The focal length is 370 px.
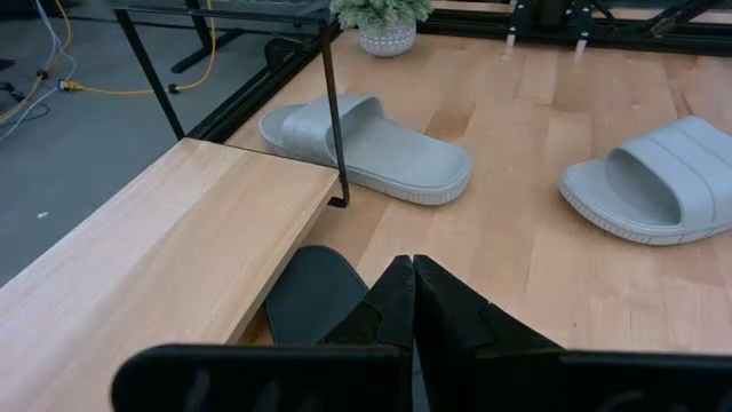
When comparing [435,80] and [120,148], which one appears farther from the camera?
[120,148]

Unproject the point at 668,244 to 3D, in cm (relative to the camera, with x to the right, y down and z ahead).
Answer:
(25.4, 2.9, 31.1)

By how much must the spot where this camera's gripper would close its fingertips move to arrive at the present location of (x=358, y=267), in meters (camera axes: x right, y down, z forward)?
(-0.019, 0.031, 0.217)

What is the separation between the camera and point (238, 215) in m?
0.320

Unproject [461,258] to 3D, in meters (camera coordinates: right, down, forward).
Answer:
(0.081, 0.042, 0.326)

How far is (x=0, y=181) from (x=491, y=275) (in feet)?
9.125

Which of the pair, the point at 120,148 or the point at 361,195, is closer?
the point at 361,195

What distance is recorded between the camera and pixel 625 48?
585mm

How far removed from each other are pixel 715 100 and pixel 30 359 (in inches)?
29.26

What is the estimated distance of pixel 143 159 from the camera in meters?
2.101

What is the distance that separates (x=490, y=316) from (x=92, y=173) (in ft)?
8.310

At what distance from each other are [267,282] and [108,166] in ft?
7.575

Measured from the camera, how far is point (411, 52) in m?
0.640

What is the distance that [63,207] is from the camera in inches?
72.58

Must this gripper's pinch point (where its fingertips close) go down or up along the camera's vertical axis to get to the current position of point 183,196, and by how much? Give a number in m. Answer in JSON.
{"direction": "up", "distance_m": 0.032}

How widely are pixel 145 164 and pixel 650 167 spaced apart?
231.0 cm

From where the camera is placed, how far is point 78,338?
0.247 m

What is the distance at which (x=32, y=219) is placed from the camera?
1.804 meters

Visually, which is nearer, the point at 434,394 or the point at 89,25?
the point at 434,394

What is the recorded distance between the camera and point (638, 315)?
0.275 meters

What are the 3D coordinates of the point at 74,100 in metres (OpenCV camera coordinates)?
(-2.179, -0.815, 2.715)

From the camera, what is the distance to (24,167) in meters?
2.136

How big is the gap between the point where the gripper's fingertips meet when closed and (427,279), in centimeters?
2.3

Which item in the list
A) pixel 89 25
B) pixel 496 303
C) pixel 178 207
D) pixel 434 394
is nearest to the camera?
pixel 434 394

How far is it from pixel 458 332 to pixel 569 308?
26.6 centimetres

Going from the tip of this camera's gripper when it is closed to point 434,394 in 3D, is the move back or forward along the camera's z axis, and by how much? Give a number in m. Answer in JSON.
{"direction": "back", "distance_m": 0.036}

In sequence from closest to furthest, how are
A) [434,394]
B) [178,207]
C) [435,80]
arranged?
1. [434,394]
2. [178,207]
3. [435,80]
